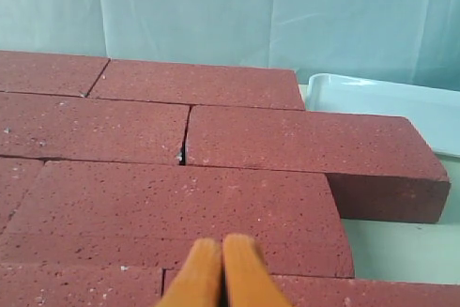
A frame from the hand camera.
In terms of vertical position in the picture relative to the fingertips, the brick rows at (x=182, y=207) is further up.
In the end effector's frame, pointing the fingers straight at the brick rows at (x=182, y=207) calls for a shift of 1.2 in to the left and 3.6 in down.
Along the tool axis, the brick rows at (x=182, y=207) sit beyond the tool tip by 8.2 in.
